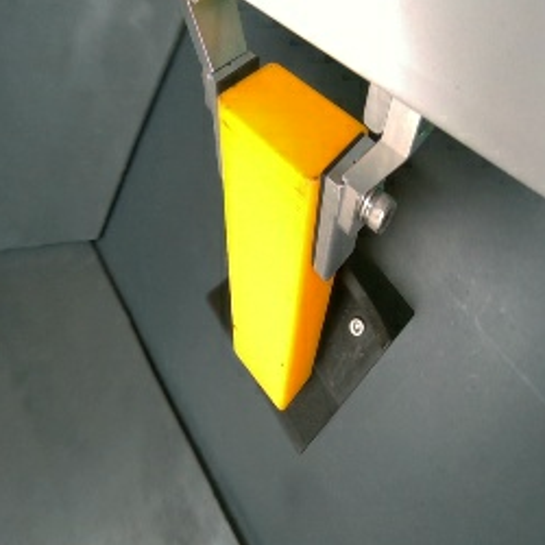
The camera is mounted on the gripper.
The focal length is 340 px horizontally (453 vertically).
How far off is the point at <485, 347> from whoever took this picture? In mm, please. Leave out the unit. 216
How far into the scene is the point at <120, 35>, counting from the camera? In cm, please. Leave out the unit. 32.2
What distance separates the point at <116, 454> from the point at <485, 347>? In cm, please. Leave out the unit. 33.0
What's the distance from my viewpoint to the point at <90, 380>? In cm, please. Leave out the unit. 36.1
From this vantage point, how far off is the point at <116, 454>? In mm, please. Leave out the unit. 336
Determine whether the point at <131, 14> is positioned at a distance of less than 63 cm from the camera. yes
